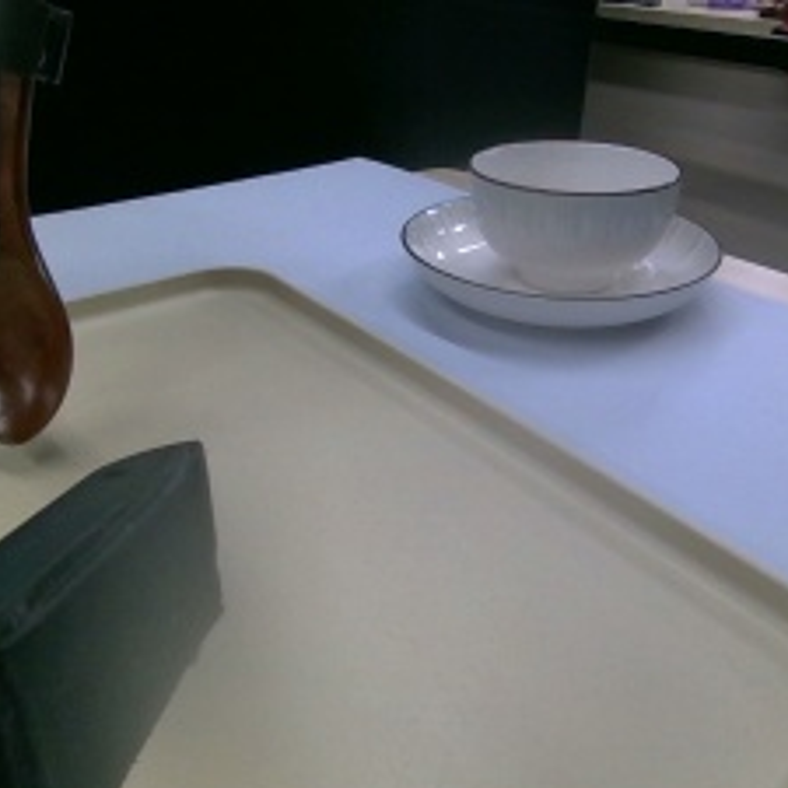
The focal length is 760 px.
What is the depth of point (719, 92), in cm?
150.5
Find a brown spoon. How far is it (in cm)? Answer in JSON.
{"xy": [19, 320], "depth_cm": 25.5}
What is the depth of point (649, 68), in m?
1.58
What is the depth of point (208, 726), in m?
0.20
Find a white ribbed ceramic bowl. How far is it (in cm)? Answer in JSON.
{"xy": [576, 197], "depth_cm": 36.3}
